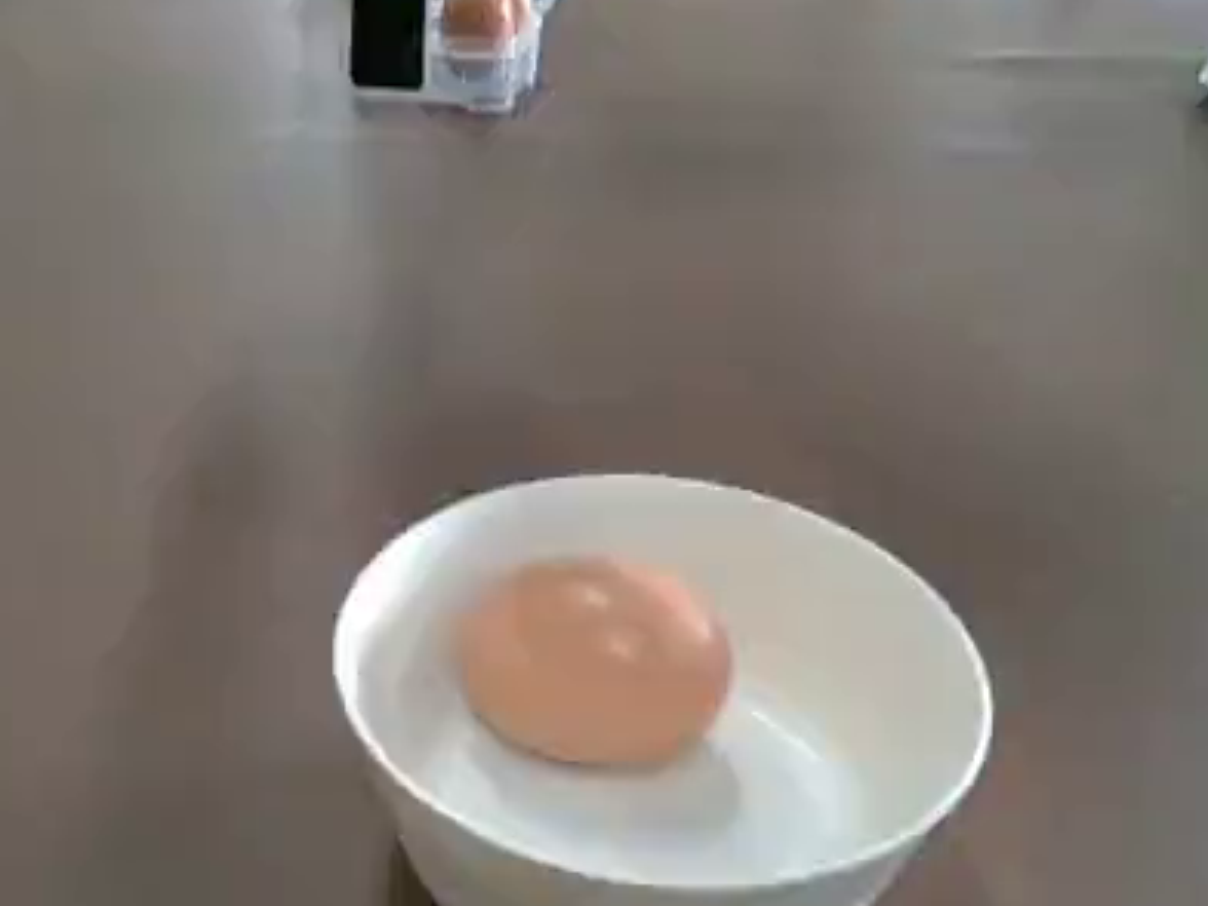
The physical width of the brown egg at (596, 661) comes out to 56 millimetres.
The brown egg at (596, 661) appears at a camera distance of 238 millimetres.
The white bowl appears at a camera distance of 256 millimetres.
